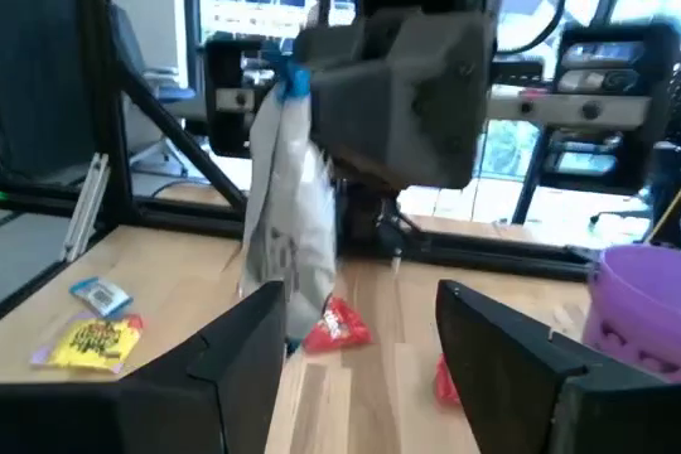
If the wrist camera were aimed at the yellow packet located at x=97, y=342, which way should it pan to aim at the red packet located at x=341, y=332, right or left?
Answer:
right
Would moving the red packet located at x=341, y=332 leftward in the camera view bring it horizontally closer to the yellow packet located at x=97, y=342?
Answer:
yes
